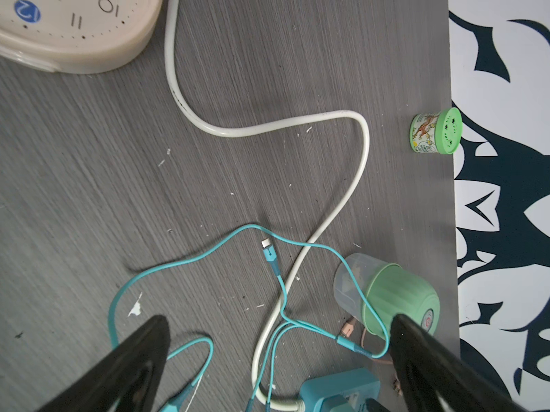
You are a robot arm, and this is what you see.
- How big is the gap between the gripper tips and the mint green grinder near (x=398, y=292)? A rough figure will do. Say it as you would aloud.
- two hundred nineteen millimetres
